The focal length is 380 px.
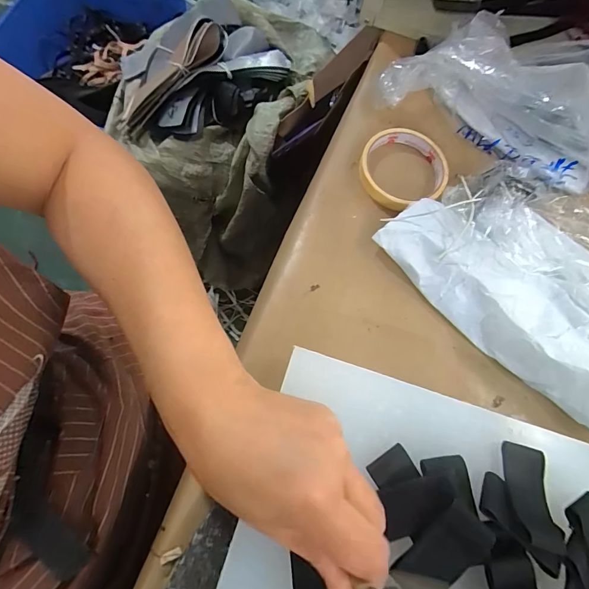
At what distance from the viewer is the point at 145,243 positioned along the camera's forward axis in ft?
0.775

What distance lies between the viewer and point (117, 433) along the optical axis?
0.317 metres

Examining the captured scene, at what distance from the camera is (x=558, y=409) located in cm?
29.7

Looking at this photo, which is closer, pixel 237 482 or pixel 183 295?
pixel 237 482

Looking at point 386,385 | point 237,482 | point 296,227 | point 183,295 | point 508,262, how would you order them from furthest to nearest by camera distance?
point 296,227 → point 508,262 → point 386,385 → point 183,295 → point 237,482

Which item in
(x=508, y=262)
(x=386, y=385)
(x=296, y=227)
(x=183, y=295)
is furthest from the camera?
(x=296, y=227)

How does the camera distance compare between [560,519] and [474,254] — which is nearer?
[560,519]

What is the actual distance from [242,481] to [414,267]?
0.221 metres

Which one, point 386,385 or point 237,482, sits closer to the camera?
point 237,482

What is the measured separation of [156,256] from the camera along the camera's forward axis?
0.236 metres

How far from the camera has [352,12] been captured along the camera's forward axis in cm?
141.6

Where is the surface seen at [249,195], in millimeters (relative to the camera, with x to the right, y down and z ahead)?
(-84, -188, 702)

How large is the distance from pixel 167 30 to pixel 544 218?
814 millimetres

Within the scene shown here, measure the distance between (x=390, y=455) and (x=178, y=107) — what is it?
2.284 ft

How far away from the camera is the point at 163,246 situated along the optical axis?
24.2 cm

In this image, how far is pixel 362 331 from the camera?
0.317 metres

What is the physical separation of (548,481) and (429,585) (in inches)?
4.09

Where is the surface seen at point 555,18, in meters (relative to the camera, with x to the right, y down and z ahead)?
(0.323, -0.341, 0.443)

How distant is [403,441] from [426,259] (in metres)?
0.150

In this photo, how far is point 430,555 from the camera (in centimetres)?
22.9

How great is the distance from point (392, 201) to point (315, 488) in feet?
0.865

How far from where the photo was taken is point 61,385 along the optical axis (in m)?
0.325

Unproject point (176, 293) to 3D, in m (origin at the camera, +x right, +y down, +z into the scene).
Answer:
(-0.071, -0.001, 0.231)
